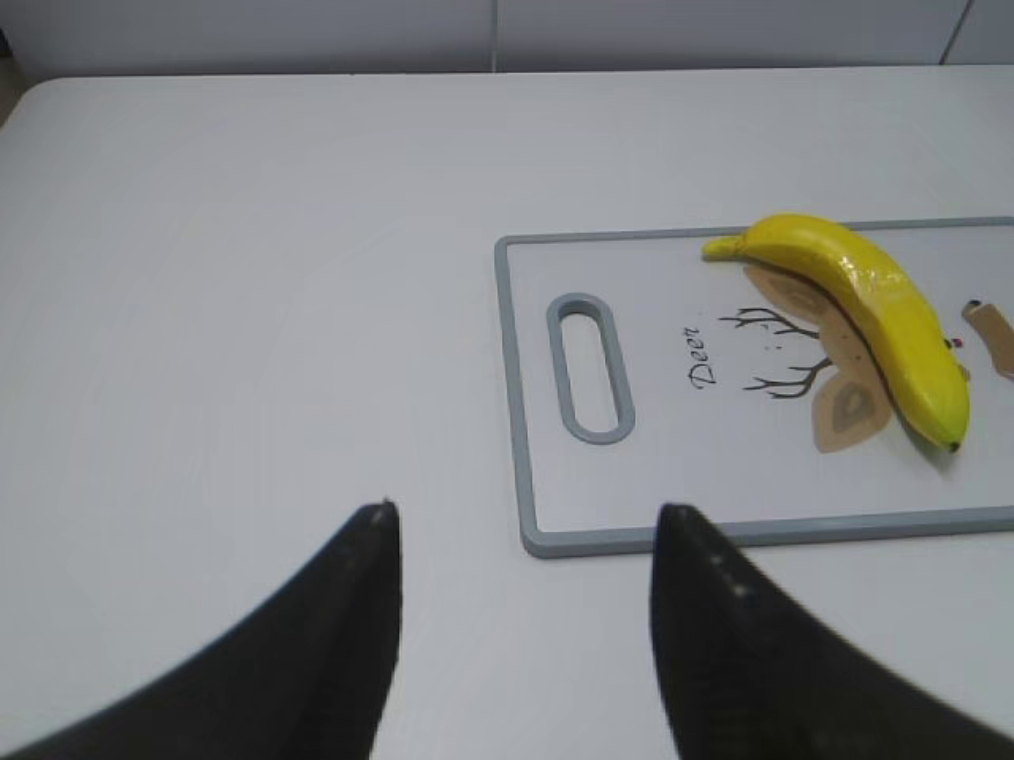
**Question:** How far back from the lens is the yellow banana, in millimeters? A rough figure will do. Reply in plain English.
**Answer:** Roughly 430 mm.

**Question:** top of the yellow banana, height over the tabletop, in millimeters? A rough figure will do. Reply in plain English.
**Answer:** Its top is 37 mm up.

